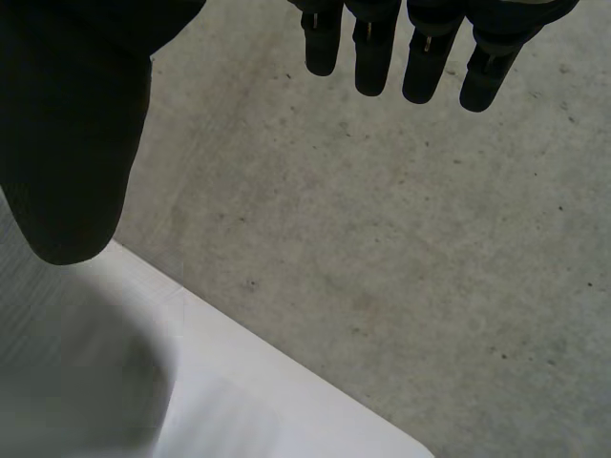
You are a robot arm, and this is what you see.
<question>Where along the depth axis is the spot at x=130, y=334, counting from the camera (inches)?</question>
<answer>about 18.8 in</answer>
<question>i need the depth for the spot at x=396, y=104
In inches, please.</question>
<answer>about 24.9 in</answer>
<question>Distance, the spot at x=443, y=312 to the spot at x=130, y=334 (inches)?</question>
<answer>about 19.3 in</answer>
